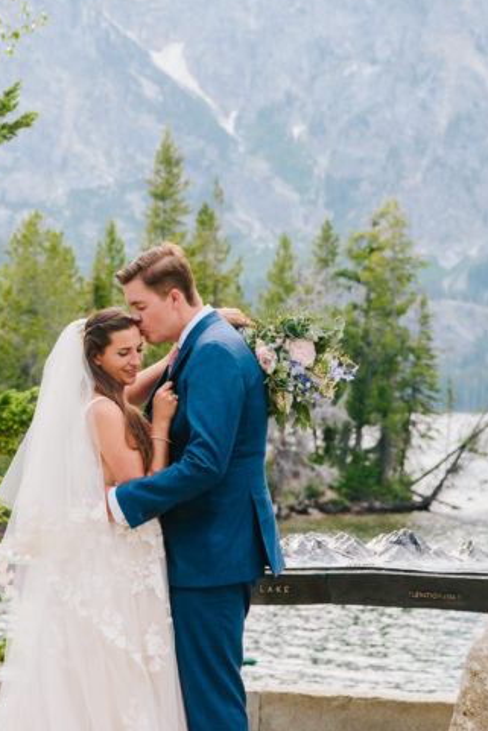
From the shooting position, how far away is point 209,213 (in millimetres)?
63881

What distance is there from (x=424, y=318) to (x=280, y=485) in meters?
11.7

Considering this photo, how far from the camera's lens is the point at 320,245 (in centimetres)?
6532

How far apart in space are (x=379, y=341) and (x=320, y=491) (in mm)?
8378

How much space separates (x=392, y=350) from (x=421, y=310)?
2948 millimetres

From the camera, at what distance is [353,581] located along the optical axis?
22.7ft

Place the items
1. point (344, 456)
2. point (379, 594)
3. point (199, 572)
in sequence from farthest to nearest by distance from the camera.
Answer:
point (344, 456)
point (379, 594)
point (199, 572)

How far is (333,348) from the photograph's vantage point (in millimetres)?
5315

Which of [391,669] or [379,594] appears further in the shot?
[391,669]

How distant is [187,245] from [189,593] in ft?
189

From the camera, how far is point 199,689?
4.77 meters

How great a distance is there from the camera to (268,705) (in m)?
7.14

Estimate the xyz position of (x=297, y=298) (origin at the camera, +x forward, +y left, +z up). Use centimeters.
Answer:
(5761, -217, 274)

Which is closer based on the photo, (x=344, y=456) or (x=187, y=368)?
(x=187, y=368)

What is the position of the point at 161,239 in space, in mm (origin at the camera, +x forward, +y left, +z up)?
(60676, 3575, 5490)

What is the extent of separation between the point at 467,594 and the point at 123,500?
2662 mm

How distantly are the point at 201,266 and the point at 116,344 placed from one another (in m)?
56.2

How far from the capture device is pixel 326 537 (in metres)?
7.21

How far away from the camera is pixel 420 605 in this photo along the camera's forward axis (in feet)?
22.9

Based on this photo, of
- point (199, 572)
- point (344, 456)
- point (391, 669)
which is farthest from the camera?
point (344, 456)

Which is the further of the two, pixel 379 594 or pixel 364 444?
pixel 364 444

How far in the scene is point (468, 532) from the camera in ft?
187

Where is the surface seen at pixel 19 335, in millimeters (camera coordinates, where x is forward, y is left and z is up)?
(59637, 9689, 1313)
